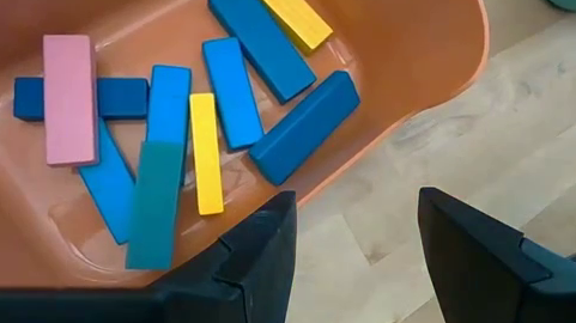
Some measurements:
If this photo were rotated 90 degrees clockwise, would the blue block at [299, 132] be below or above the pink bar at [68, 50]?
below
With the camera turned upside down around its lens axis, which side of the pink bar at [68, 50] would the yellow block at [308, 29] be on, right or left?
left
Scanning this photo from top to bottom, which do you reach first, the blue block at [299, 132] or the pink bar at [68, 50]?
the pink bar
